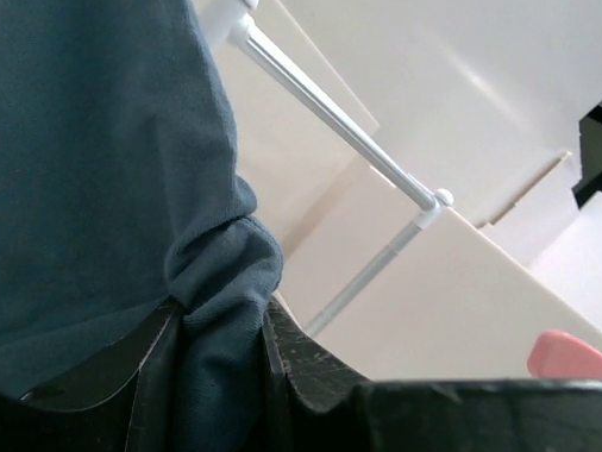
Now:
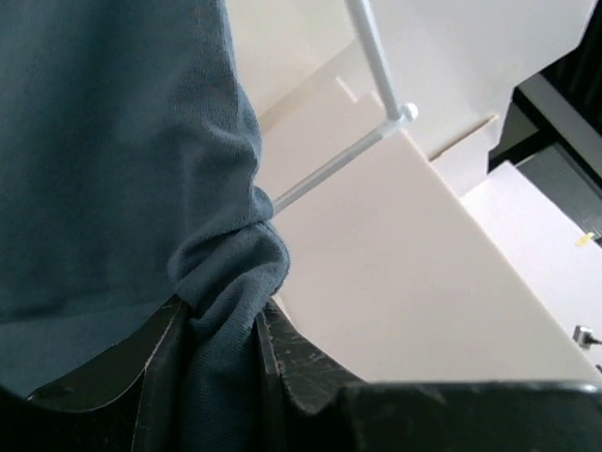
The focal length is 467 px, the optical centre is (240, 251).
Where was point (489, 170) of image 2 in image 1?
[580, 205]
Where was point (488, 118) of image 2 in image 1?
[559, 157]
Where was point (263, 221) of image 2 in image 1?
moved
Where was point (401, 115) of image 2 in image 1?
[435, 204]
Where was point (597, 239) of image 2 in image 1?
out of view
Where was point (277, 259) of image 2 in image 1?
moved
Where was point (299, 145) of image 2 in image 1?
[346, 240]
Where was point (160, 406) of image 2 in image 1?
on the gripper
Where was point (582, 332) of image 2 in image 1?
out of view
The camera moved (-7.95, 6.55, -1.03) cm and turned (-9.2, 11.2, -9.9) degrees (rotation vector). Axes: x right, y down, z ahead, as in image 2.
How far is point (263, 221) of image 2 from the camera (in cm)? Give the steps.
Same point in image 1: it moved, so can't triangulate
Estimated depth ≈ 12.8 cm
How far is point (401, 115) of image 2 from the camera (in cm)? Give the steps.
Same point in image 1: (435, 204)
Lens distortion: small
Corrected for the turn = (435, 204) rotated by (9.2, -11.2, 9.9) degrees = (349, 158)
Shift in x = 349 − 401 = -52 px
Pixels from centre = 349 − 240 = 109 px
Depth = (focal length × move right − pixels from centre × move ahead) ÷ shift = (467 × (-7.95) − 109 × (-1.03)) ÷ (-52) = (-3712.65 − (-112.27)) ÷ (-52) = -3600.38 ÷ (-52) = 69.2 cm
